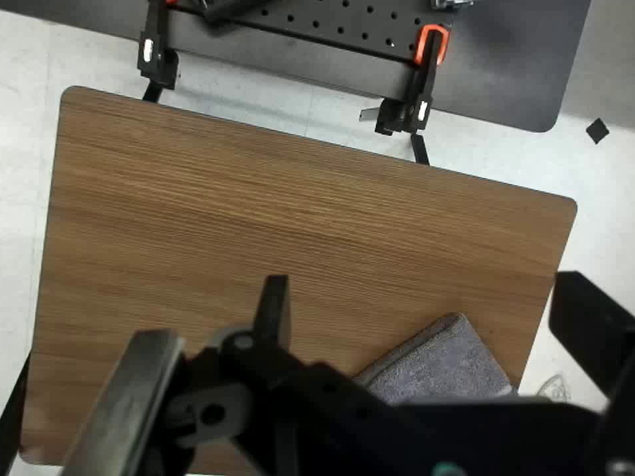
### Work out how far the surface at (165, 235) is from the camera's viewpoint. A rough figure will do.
roughly 23 inches

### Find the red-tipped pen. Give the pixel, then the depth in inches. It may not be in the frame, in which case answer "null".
null

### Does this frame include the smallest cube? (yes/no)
no

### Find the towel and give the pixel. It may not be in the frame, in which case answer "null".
(447, 363)

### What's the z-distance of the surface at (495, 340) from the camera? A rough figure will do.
roughly 26 inches

